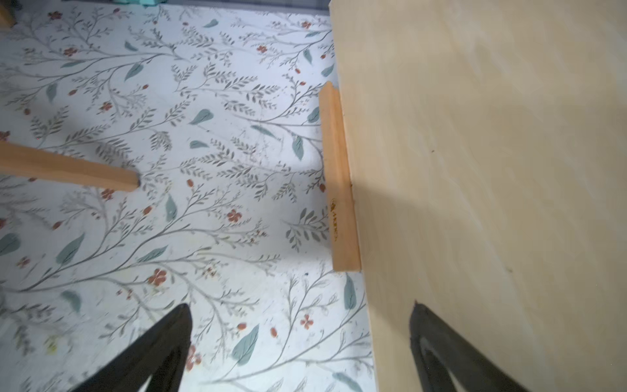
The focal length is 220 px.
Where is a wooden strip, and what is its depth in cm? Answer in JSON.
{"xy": [343, 226], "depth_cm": 20.0}
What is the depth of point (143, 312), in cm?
20.8
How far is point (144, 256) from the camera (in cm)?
22.4
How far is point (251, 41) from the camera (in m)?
0.344
